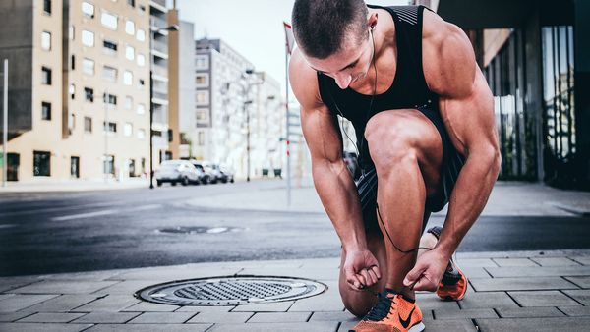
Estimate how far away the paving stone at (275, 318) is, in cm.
278.5
